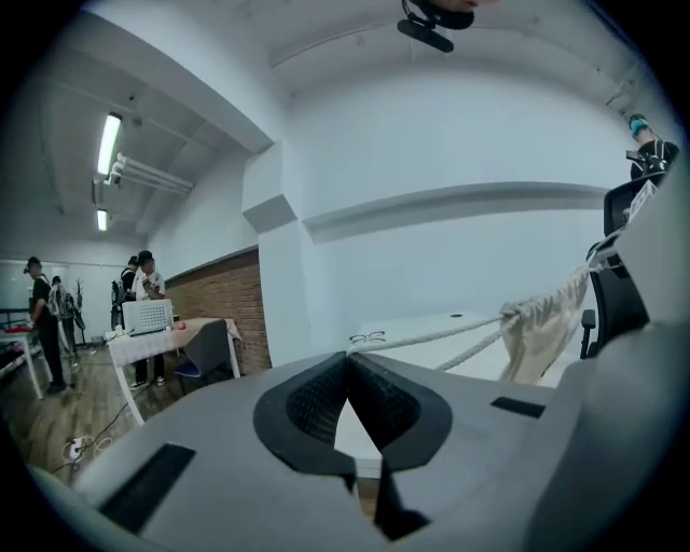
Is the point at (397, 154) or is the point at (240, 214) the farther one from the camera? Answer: It's the point at (240, 214).
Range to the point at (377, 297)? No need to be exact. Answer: Somewhere near 110cm.
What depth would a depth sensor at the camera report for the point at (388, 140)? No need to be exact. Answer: Approximately 95cm.
